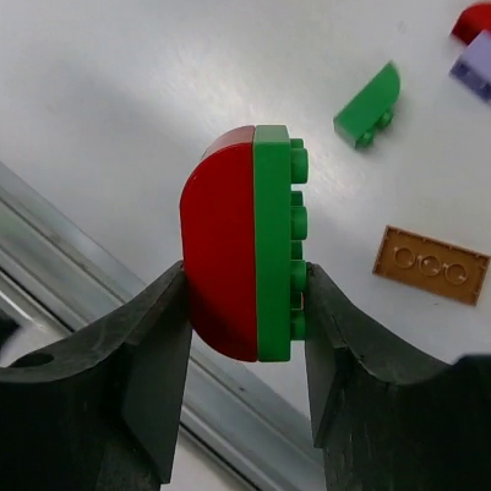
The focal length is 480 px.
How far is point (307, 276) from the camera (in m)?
0.131
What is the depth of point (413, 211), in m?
0.303
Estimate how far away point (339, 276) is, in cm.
31.0
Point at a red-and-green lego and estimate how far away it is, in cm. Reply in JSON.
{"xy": [244, 217], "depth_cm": 12.6}
